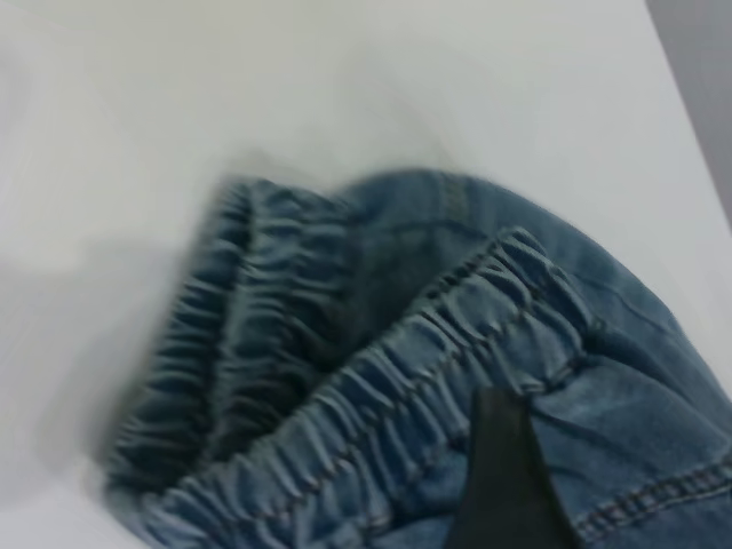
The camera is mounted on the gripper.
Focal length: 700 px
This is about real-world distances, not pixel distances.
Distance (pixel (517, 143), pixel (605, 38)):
9.6 centimeters
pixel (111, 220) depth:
21.2 centimeters
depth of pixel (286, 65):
24.9 centimeters
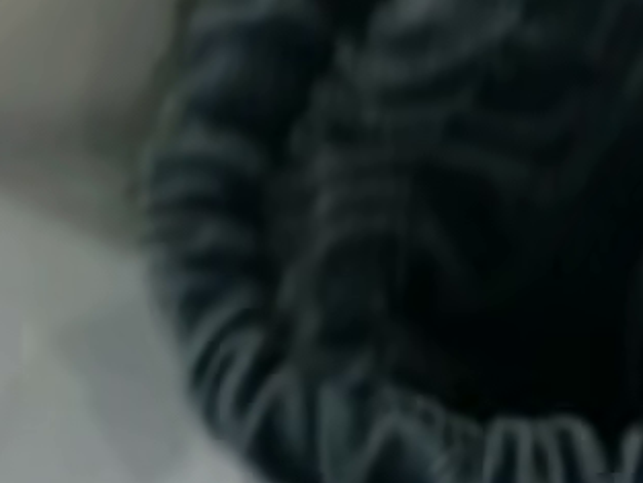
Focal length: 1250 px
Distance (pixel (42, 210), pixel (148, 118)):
1.6 centimeters
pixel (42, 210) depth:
13.8 centimeters
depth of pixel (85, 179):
14.1 centimeters
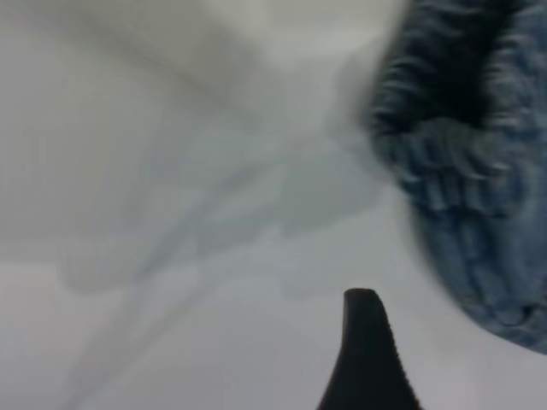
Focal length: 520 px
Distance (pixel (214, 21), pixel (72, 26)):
3.7 centimeters
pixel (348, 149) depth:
18.7 centimeters
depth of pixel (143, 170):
15.7 centimeters
